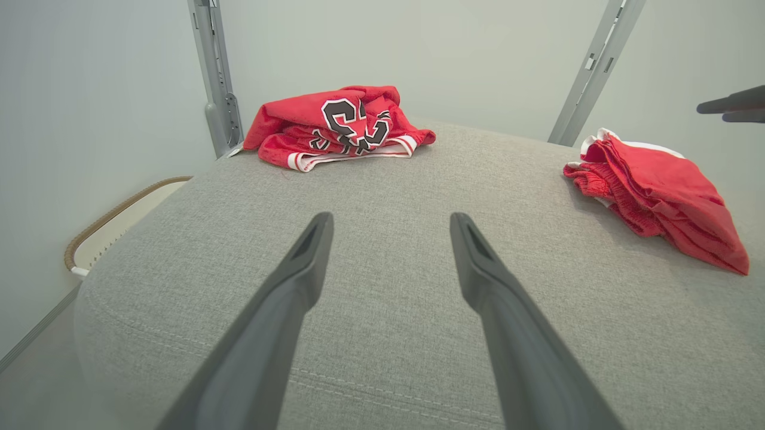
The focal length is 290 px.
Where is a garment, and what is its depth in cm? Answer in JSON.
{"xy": [343, 124], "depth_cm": 35.1}
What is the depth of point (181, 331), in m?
0.21
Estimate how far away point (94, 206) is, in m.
0.51
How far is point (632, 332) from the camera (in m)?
0.23
